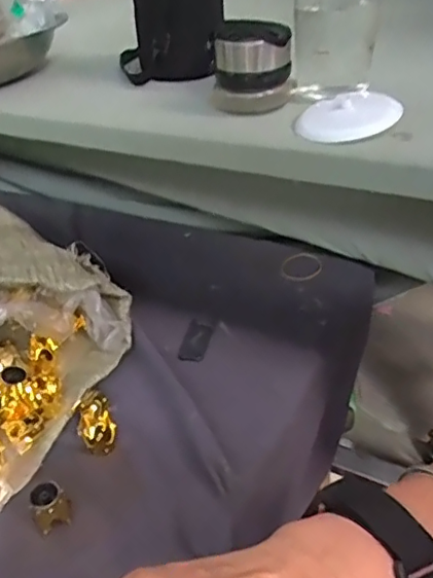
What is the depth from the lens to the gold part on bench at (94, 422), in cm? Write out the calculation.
Edges: (96, 389), (95, 453)
Actual size parallel to the image plane ≈ 5.0 cm
Size in pixels = √((96 − 95)² + (453 − 389)²) = 64 px
Focal length ≈ 600 px
Distance = focal length × actual size / size in pixels = 600 × 5.0 / 64 = 46.9 cm
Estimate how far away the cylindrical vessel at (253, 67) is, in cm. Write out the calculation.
Edges: (253, 19), (253, 114)
Actual size parallel to the image plane ≈ 7.9 cm
Size in pixels = 114 − 19 = 95 px
Distance = focal length × actual size / size in pixels = 600 × 7.9 / 95 = 49.9 cm
